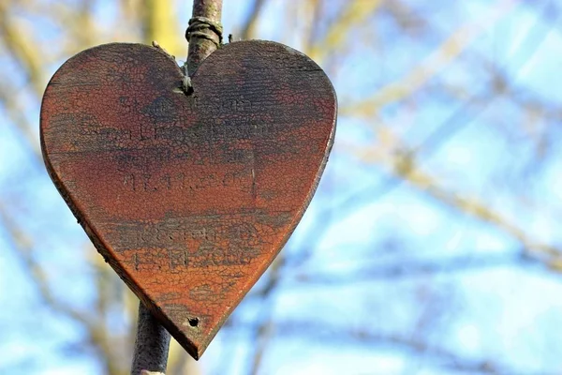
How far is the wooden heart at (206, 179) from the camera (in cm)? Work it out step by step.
Edge pixels: (198, 67), (198, 359)
Real size ≈ 18.1 cm
Size in pixels = 359 - 67 = 292 px
Focal length ≈ 2160 px
Depth = focal length × real size / size in pixels = 2160 × 18.1 / 292 = 133.9 cm
